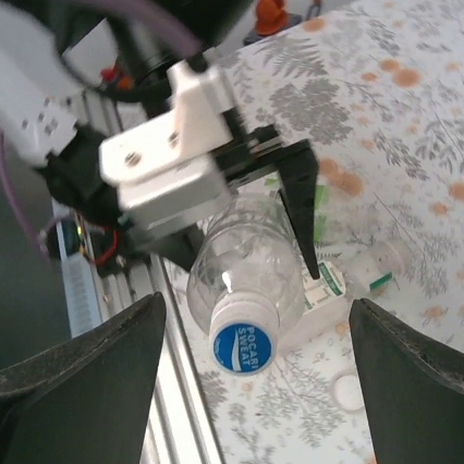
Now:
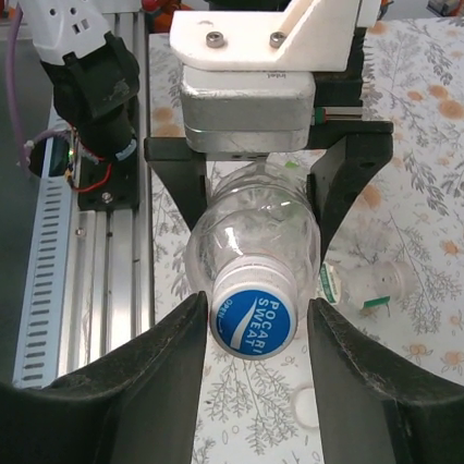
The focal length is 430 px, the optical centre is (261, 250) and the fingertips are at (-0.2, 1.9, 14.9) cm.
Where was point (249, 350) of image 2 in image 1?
[249, 368]
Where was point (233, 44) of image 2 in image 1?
[145, 155]
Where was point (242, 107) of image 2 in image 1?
[166, 200]
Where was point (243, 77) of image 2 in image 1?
[160, 178]
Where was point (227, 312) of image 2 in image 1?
[220, 347]
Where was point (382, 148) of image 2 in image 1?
[309, 162]
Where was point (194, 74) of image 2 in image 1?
[127, 189]
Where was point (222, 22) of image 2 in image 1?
[134, 139]
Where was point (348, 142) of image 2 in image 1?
[279, 168]
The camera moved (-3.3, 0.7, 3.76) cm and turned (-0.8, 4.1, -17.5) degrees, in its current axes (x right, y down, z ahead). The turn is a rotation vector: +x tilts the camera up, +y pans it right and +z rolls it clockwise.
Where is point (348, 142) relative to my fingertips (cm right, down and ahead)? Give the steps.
Same point in image 1: (279, 168)
Lens distortion: small
Without the rotation = (279, 168) rotated by (0.8, -4.1, 17.5) degrees = (273, 167)
Parallax in x = 273 - 348 = -75 px
Pixels from centre = 273 - 261 = 12 px
Depth = (focal length × move right - pixels from centre × move ahead) / parallax = (430 × (-3.3) - 12 × 3.76) / (-75) = (-1419 - 45.12) / (-75) = -1464.12 / (-75) = 19.5 cm
Right of the camera = (x - centre x) × depth / focal length = (348 - 261) × 19.5 / 430 = 3.9 cm
Down from the camera = (y - centre y) × depth / focal length = (142 - 250) × 19.5 / 430 = -4.9 cm
From the fingertips = (right, down, depth) - fingertips = (3.9, -4.9, 19.5) - (-0.2, 1.9, 14.9) = (4.1, -6.8, 4.6) cm
Would the fingertips close on that exact spot? no
